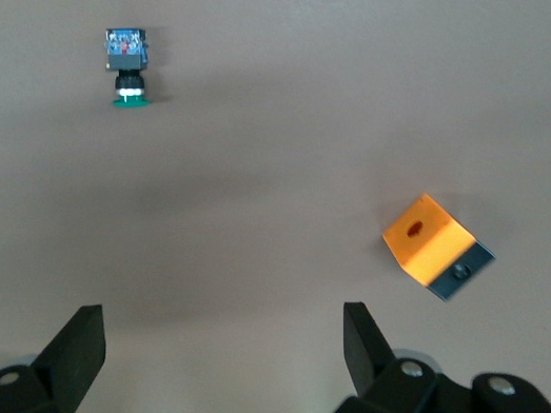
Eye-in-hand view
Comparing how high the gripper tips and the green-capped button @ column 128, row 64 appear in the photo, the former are lower.
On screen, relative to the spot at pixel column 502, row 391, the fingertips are higher.
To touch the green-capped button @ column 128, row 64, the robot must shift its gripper 110mm left, 128mm up and 260mm forward.
